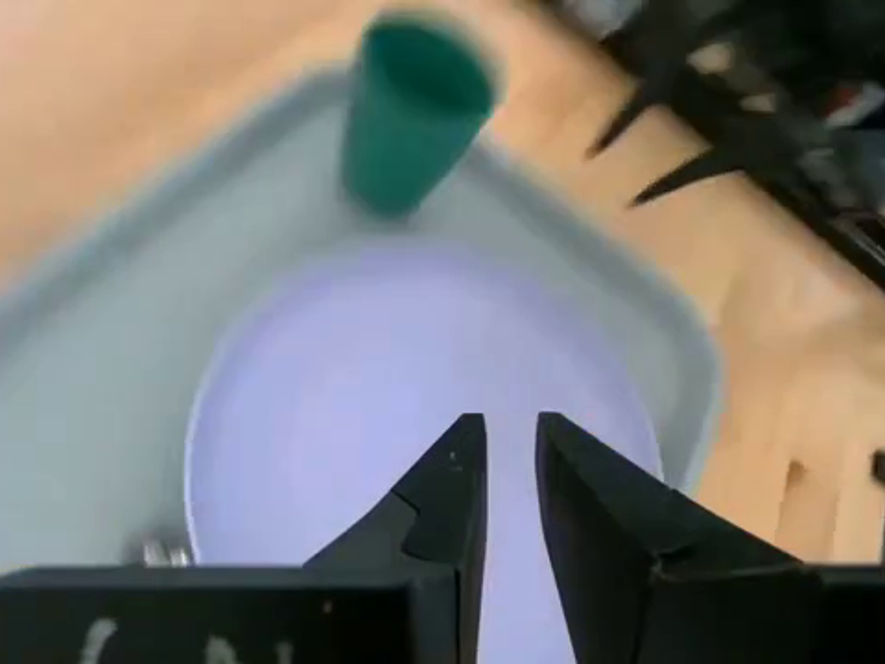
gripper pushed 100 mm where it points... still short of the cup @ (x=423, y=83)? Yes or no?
Yes

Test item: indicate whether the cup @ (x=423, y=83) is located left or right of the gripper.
left

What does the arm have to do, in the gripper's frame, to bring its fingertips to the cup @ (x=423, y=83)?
Left 29 mm, up 76 mm and forward 274 mm

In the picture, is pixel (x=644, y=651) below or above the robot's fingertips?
Below

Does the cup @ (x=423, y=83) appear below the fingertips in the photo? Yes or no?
No

